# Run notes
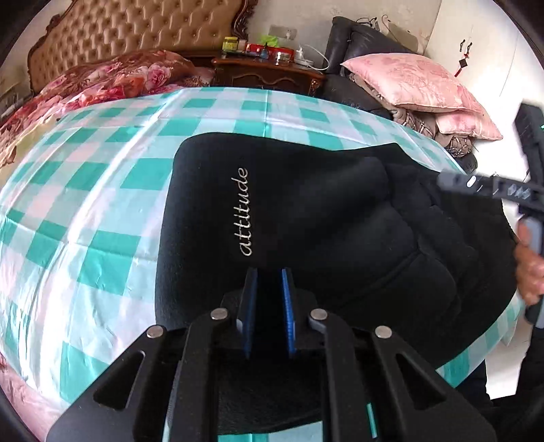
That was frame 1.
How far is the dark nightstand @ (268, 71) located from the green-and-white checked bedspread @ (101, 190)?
928 millimetres
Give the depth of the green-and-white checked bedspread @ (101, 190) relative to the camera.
174 millimetres
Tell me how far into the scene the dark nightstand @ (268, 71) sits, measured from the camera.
789 millimetres
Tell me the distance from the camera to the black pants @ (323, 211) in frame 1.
165 millimetres
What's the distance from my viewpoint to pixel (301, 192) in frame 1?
175 millimetres
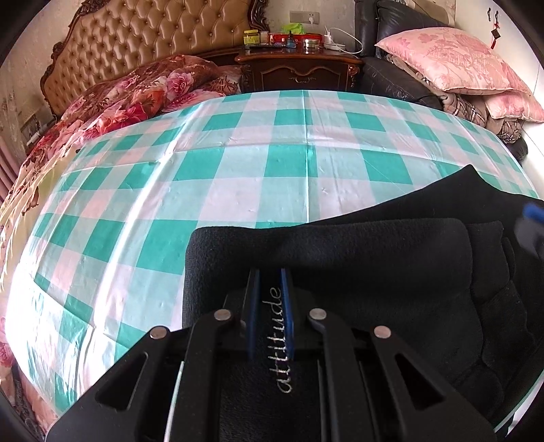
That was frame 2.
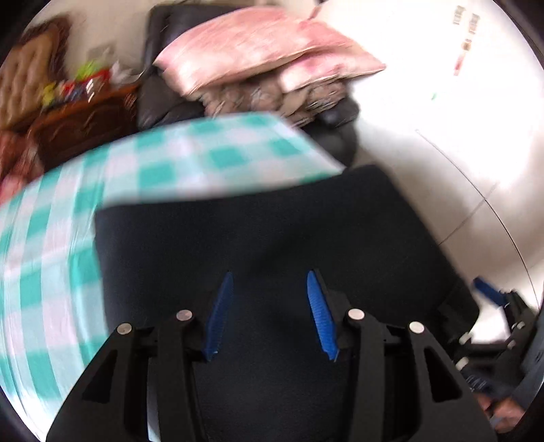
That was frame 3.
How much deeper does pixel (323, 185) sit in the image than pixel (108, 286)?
77 millimetres
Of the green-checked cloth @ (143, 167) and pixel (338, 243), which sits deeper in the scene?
The green-checked cloth @ (143, 167)
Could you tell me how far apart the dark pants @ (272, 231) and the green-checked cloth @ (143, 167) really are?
242 millimetres
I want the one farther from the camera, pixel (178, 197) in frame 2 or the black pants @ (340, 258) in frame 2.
Pixel (178, 197) in frame 2
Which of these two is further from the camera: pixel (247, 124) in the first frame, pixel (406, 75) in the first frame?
Pixel (406, 75) in the first frame
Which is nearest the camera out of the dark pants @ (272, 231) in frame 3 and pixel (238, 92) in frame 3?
The dark pants @ (272, 231) in frame 3
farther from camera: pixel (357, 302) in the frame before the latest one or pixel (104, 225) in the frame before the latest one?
Pixel (104, 225) in the frame before the latest one
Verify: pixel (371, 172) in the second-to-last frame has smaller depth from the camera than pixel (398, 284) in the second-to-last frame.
Nope
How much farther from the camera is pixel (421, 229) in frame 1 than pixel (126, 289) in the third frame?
73 millimetres
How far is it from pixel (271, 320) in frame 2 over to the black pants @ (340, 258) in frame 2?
49 millimetres
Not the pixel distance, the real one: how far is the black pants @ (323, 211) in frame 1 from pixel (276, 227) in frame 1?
43 millimetres
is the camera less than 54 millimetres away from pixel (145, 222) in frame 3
Nope
